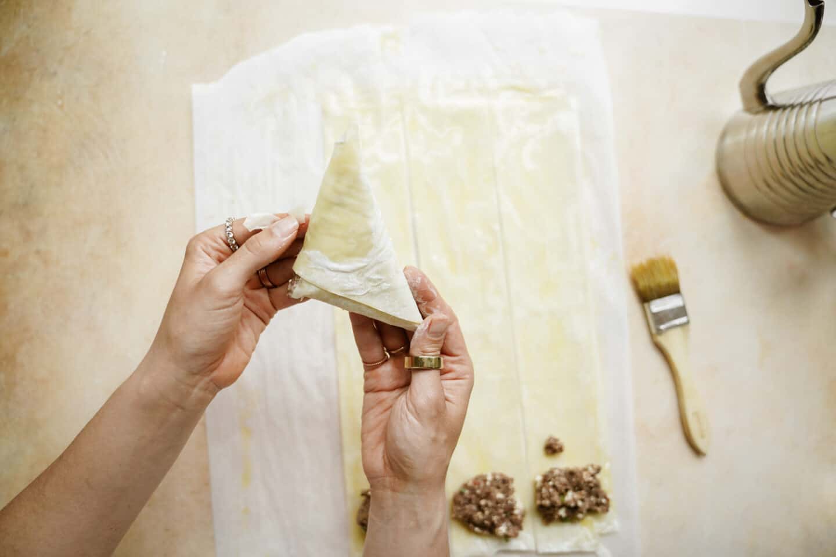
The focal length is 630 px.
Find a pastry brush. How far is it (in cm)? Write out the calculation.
Position in the image: (672, 339)
Opposite edges: (651, 259), (704, 454)
Apparent size = sqrt((704 - 651)^2 + (454 - 259)^2) = 202 px
Real size ≈ 19.5 cm
Distance = focal length * real size / apparent size = 630 * 19.5 / 202 = 60.8 cm
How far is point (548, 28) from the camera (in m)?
0.608
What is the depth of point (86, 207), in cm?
60.5
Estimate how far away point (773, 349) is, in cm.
62.8
